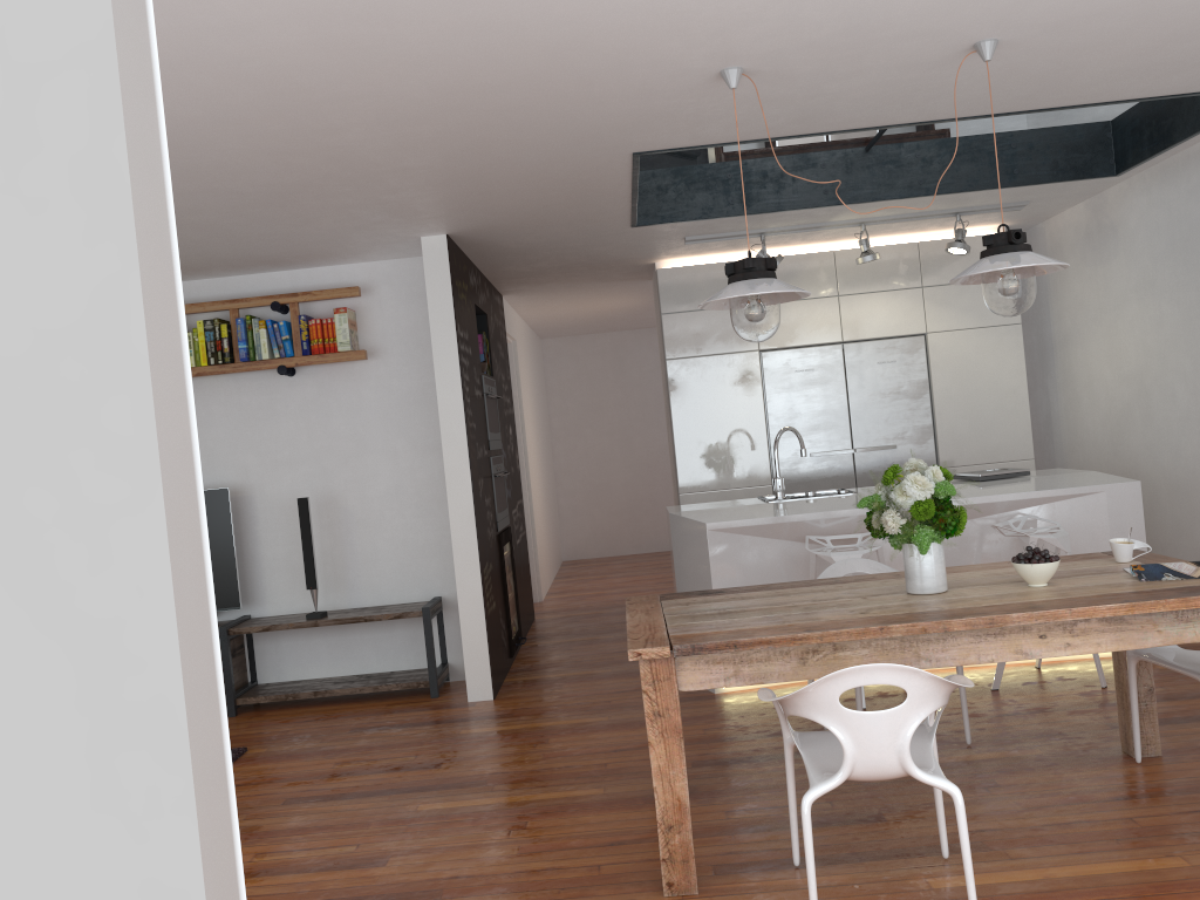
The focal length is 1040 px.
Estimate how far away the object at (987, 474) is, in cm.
577.1
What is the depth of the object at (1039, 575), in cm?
333.5
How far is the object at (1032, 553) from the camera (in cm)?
333.4
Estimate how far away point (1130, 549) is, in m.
3.574
